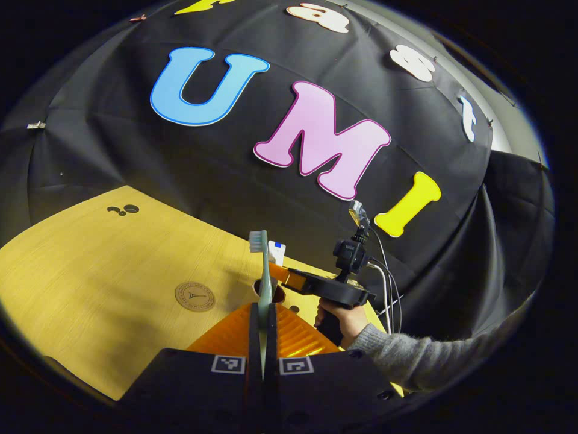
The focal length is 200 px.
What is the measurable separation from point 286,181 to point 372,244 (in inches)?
17.50

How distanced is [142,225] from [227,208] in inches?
11.14

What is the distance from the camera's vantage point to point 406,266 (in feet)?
2.545

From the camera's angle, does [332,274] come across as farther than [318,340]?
Yes

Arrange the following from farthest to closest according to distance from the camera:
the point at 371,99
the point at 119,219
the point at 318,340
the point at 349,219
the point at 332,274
the point at 332,274, the point at 349,219, the point at 371,99, the point at 119,219, the point at 318,340

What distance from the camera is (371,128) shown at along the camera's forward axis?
0.508 m

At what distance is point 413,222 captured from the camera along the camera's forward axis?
67.0 centimetres

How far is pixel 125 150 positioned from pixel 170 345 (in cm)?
65.1

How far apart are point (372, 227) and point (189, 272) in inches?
24.86

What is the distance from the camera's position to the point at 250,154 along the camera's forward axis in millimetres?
523

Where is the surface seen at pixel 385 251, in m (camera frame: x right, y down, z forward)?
(0.413, 0.158, 0.734)

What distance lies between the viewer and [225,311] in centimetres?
35.3

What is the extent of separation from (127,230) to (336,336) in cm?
56.1

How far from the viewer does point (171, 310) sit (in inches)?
11.03

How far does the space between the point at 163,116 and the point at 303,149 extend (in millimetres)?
440

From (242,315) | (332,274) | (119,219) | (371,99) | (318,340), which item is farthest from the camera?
(332,274)

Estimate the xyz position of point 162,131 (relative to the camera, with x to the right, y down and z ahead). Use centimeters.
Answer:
(-37.3, -30.4, 43.8)

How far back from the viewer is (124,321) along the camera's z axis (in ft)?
0.621

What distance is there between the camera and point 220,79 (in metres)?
0.386

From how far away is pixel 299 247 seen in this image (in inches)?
27.94

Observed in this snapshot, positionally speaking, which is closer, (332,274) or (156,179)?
(156,179)

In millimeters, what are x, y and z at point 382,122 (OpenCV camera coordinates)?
(314, -346, 503)

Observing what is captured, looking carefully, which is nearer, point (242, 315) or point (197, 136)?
point (242, 315)
